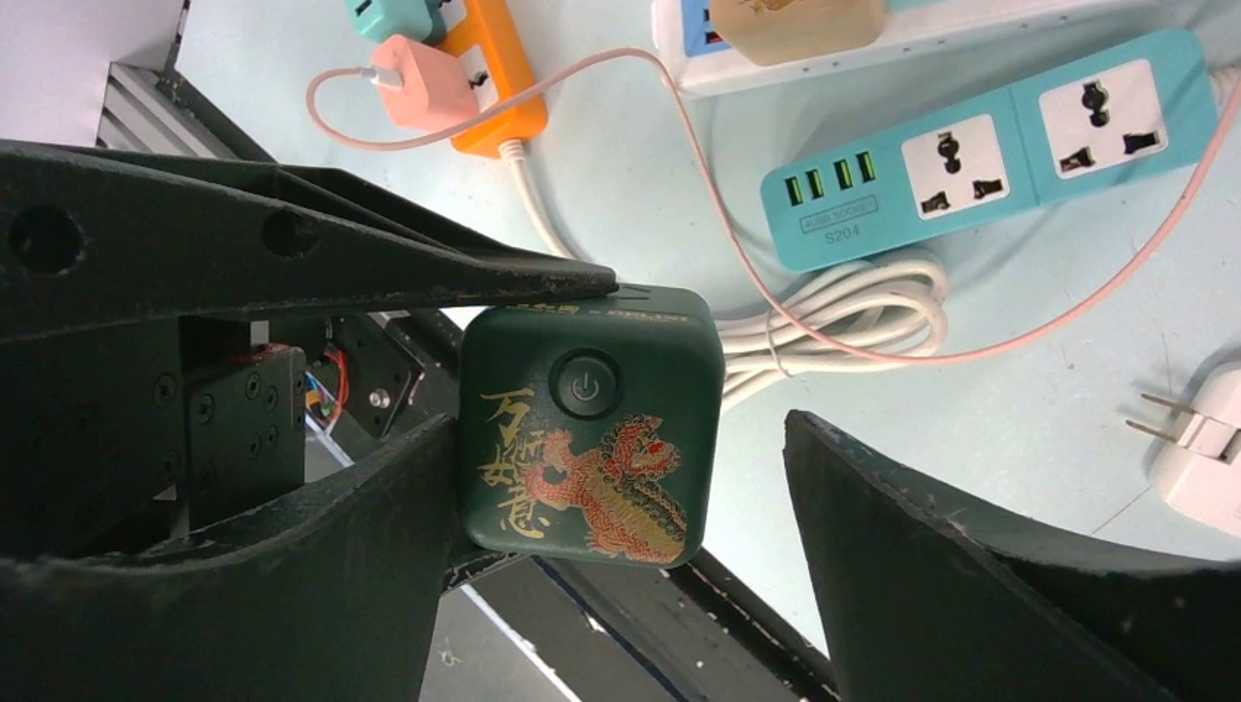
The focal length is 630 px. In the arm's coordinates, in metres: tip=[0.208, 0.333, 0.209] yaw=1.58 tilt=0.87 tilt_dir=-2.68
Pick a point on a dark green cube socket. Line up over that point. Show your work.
Dark green cube socket: at (590, 438)
Where the gripper would land: (623, 425)
Gap right in the image ≈ 0.001 m
Gap up in the image ≈ 0.001 m
Image right, in the arm's axes = (cos(yaw), sin(yaw)) = (cos(1.58), sin(1.58)) = (-0.009, 1.000)
Image up, in the arm's axes = (-sin(yaw), cos(yaw)) = (-1.000, -0.009)
Move = gap right * image right + gap up * image up = 0.001 * (-0.009, 1.000) + 0.001 * (-1.000, -0.009) = (-0.001, 0.001) m
Target = tip + move = (0.208, 0.333) + (-0.001, 0.001) = (0.207, 0.334) m
Distance to move = sqrt((-0.001)^2 + 0.001^2) = 0.001 m
Lined up before moving (within 0.02 m)? 0.001 < 0.02, so yes
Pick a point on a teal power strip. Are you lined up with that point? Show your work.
Teal power strip: at (995, 146)
Where the gripper would land: (623, 425)
Gap right in the image ≈ 0.079 m
Gap up in the image ≈ 0.085 m
Image right, in the arm's axes = (cos(yaw), sin(yaw)) = (cos(1.58), sin(1.58)) = (-0.009, 1.000)
Image up, in the arm's axes = (-sin(yaw), cos(yaw)) = (-1.000, -0.009)
Move = gap right * image right + gap up * image up = 0.079 * (-0.009, 1.000) + 0.085 * (-1.000, -0.009) = (-0.086, 0.078) m
Target = tip + move = (0.208, 0.333) + (-0.086, 0.078) = (0.122, 0.411) m
Distance to move = sqrt((-0.086)^2 + 0.078^2) = 0.116 m
Lined up (within 0.02 m)? 0.116 >= 0.02, so no
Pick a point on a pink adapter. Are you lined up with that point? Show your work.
Pink adapter: at (417, 81)
Where the gripper would land: (623, 425)
Gap right in the image ≈ -0.174 m
Gap up in the image ≈ 0.130 m
Image right, in the arm's axes = (cos(yaw), sin(yaw)) = (cos(1.58), sin(1.58)) = (-0.009, 1.000)
Image up, in the arm's axes = (-sin(yaw), cos(yaw)) = (-1.000, -0.009)
Move = gap right * image right + gap up * image up = -0.174 * (-0.009, 1.000) + 0.130 * (-1.000, -0.009) = (-0.128, -0.175) m
Target = tip + move = (0.208, 0.333) + (-0.128, -0.175) = (0.080, 0.158) m
Distance to move = sqrt((-0.128)^2 + (-0.175)^2) = 0.217 m
Lined up (within 0.02 m)? 0.217 >= 0.02, so no
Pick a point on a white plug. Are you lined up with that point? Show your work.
White plug: at (1200, 457)
Where the gripper would land: (623, 425)
Gap right in the image ≈ 0.158 m
Gap up in the image ≈ -0.034 m
Image right, in the arm's axes = (cos(yaw), sin(yaw)) = (cos(1.58), sin(1.58)) = (-0.009, 1.000)
Image up, in the arm's axes = (-sin(yaw), cos(yaw)) = (-1.000, -0.009)
Move = gap right * image right + gap up * image up = 0.158 * (-0.009, 1.000) + (-0.034) * (-1.000, -0.009) = (0.033, 0.158) m
Target = tip + move = (0.208, 0.333) + (0.033, 0.158) = (0.241, 0.491) m
Distance to move = sqrt(0.033^2 + 0.158^2) = 0.161 m
Lined up (within 0.02 m)? 0.161 >= 0.02, so no
